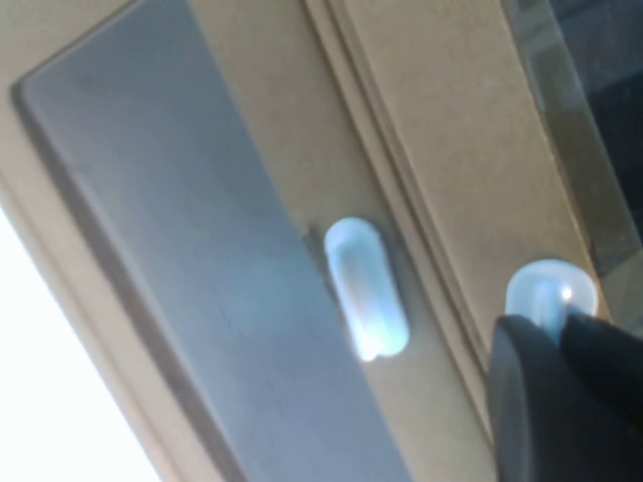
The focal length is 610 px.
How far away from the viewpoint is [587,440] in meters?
0.073

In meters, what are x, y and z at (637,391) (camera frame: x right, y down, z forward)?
(0.046, 0.021, 0.088)

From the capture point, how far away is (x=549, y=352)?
0.097 m

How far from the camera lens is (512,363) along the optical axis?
104 mm

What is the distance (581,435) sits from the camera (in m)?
0.075

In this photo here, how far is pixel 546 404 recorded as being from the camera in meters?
0.083

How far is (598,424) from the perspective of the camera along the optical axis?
0.252 feet

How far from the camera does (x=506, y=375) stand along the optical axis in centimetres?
10.8

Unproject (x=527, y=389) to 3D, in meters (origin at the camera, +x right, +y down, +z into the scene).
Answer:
(0.031, 0.021, 0.089)

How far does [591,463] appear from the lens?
0.068 meters
